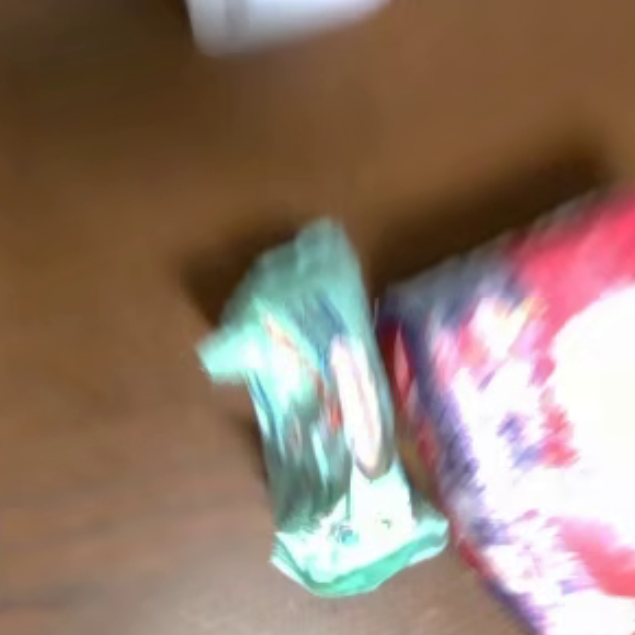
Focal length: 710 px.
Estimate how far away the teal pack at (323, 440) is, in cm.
22.7
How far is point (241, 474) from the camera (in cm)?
25.6
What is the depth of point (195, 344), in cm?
25.6
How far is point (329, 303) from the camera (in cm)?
22.8
